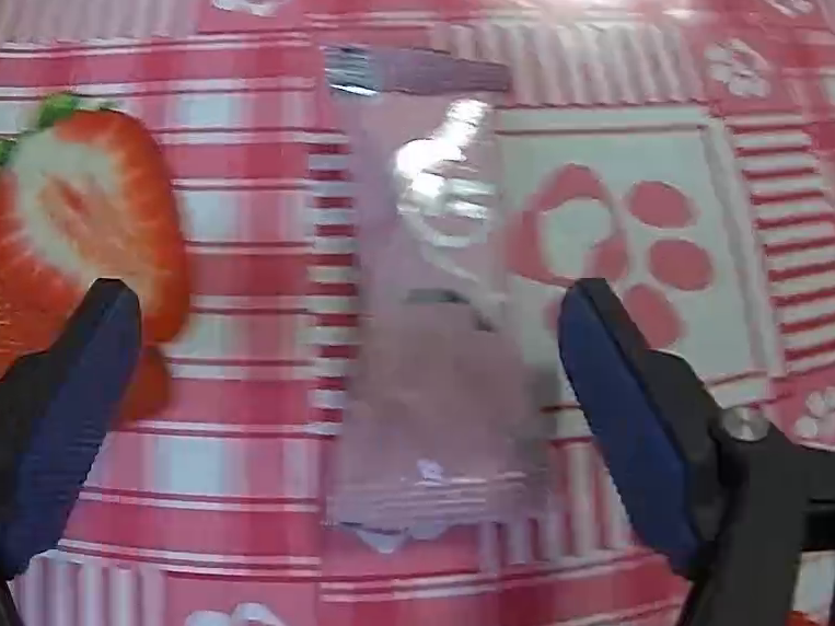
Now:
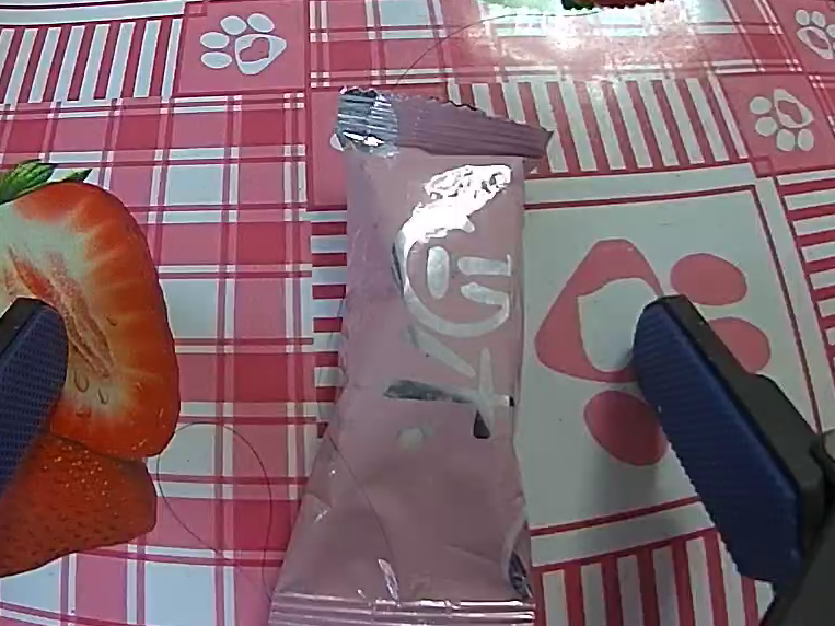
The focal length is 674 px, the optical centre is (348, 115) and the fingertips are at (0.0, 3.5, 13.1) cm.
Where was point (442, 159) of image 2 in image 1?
[419, 99]
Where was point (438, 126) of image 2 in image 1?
[414, 72]
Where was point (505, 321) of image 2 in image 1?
[473, 226]
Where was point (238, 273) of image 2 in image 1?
[246, 186]
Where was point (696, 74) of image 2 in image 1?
[659, 23]
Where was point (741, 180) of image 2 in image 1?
[695, 119]
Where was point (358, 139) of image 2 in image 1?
[341, 88]
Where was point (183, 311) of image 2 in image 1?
[197, 218]
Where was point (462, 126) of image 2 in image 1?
[437, 70]
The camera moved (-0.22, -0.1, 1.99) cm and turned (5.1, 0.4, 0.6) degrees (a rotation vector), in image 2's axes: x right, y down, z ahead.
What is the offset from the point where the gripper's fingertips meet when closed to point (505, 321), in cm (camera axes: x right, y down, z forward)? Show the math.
In image 1: (473, 226)
Lens distortion: too large to triangulate
Depth by eye ≈ 9.8 cm
Right of the camera ≈ 2.4 cm
Down from the camera ≈ 3.2 cm
From the fingertips = (right, down, depth) − fingertips = (2.4, 3.2, 9.8) − (0.0, 3.5, 13.1) = (2.4, -0.3, -3.3) cm
Between the fingers? maybe
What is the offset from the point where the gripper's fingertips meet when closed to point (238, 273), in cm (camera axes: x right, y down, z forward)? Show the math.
In image 1: (246, 186)
Lens distortion: too large to triangulate
Depth by eye ≈ 11.7 cm
Right of the camera = (x − centre x) × depth ÷ focal length = (238 − 348) × 11.7 ÷ 674 = -1.9 cm
Down from the camera = (y − centre y) × depth ÷ focal length = (273 − 115) × 11.7 ÷ 674 = 2.7 cm
From the fingertips = (right, down, depth) − fingertips = (-1.9, 2.7, 11.7) − (0.0, 3.5, 13.1) = (-1.9, -0.8, -1.4) cm
Between the fingers? yes
